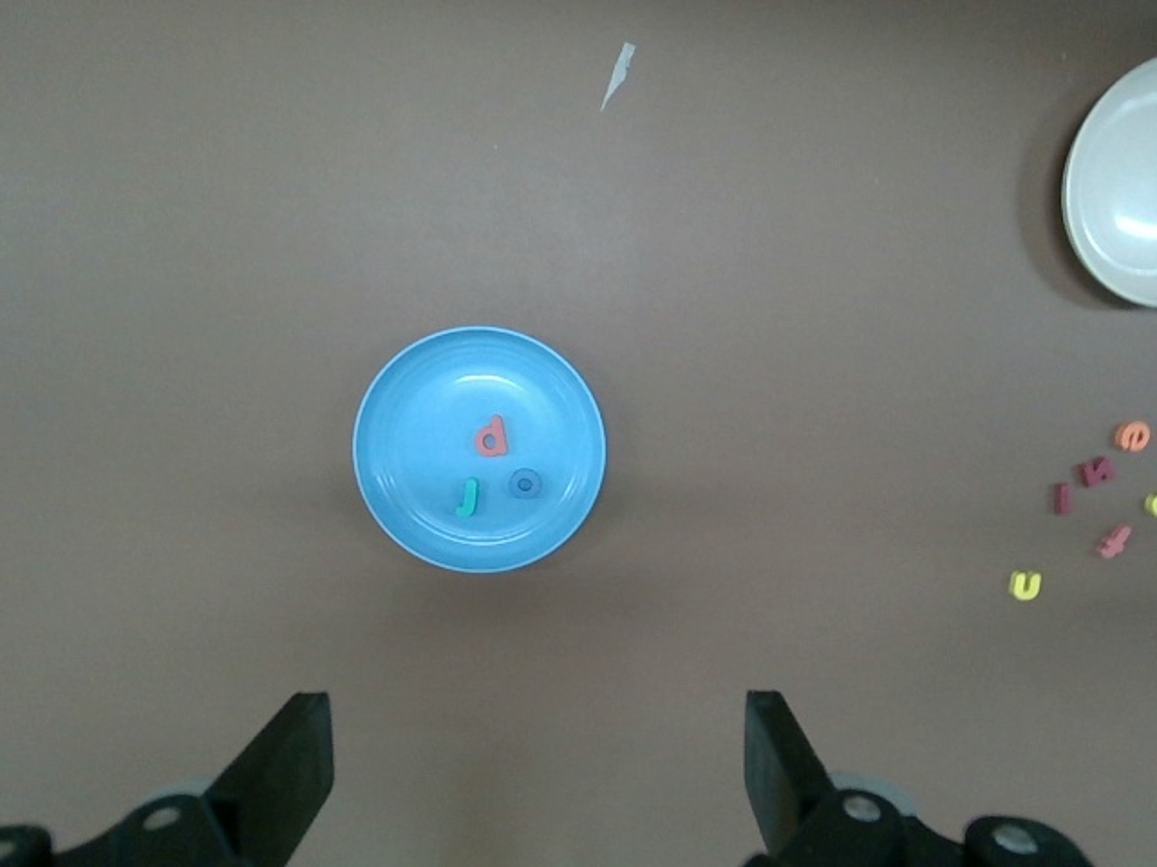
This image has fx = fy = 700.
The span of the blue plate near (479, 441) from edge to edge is 7.8 inches.
